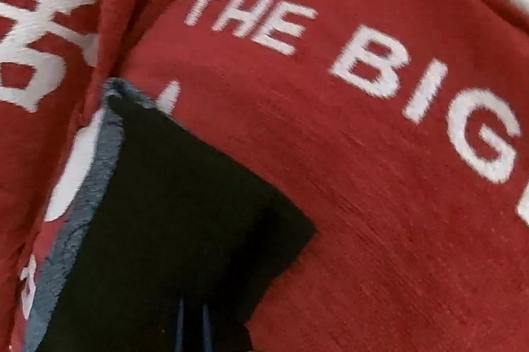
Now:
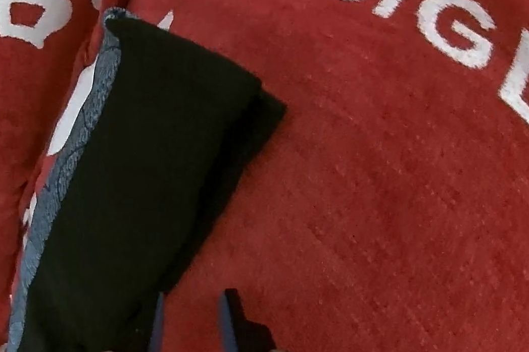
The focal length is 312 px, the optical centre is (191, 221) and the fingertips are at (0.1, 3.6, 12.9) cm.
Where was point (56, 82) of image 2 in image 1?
[51, 147]
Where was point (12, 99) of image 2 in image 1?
[5, 166]
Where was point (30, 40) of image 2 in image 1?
[21, 103]
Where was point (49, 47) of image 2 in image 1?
[42, 110]
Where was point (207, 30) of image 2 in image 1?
[219, 113]
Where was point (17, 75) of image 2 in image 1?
[9, 142]
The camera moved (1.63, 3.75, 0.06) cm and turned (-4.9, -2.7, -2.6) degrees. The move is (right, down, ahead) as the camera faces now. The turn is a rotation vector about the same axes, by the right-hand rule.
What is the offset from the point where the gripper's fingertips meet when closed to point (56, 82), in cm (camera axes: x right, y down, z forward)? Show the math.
Same point in image 1: (51, 147)
Lens distortion: too large to triangulate
Depth ≈ 26.1 cm
Right of the camera ≈ -13.0 cm
Down from the camera ≈ -13.5 cm
From the fingertips = (right, down, depth) - fingertips = (-13.0, -13.5, 26.1) - (0.1, 3.6, 12.9) = (-13.1, -17.1, 13.2) cm
Between the fingers? no
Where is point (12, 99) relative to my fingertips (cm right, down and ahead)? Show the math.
Same point in image 1: (5, 166)
Lens distortion: too large to triangulate
Depth ≈ 24.0 cm
Right of the camera ≈ -16.7 cm
Down from the camera ≈ -11.5 cm
From the fingertips = (right, down, depth) - fingertips = (-16.7, -11.5, 24.0) - (0.1, 3.6, 12.9) = (-16.8, -15.1, 11.1) cm
Between the fingers? no
